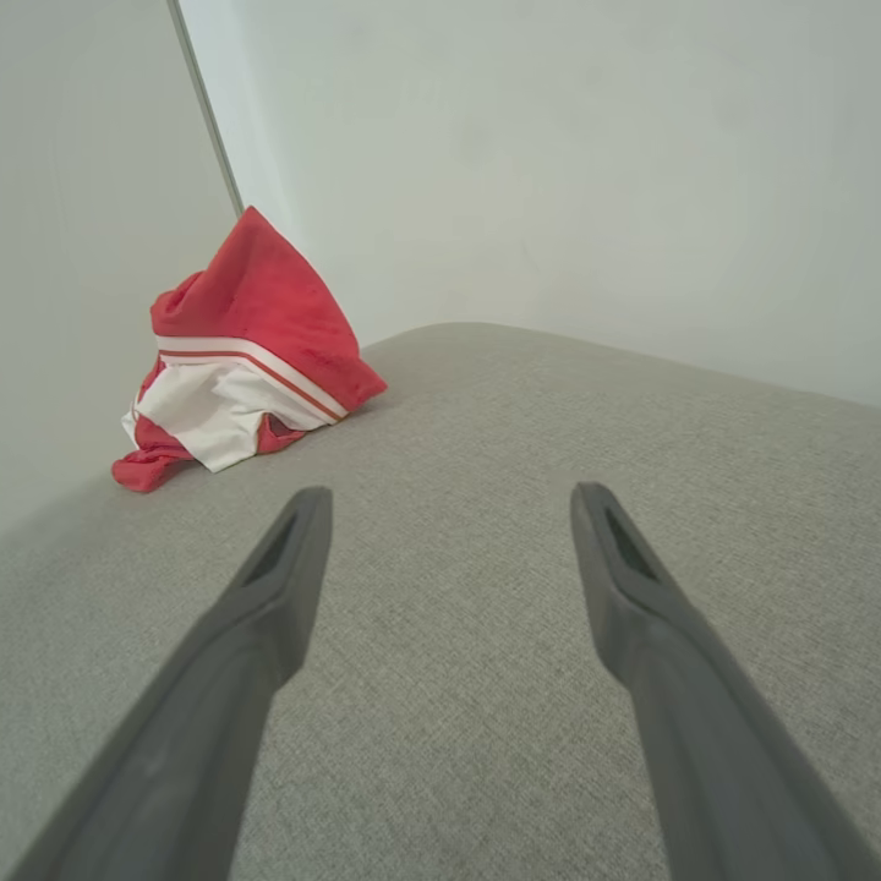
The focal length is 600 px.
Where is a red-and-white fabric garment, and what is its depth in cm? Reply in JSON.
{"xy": [262, 377], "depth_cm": 38.5}
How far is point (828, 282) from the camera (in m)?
0.463
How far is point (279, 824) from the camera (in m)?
0.190
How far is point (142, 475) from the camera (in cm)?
39.6
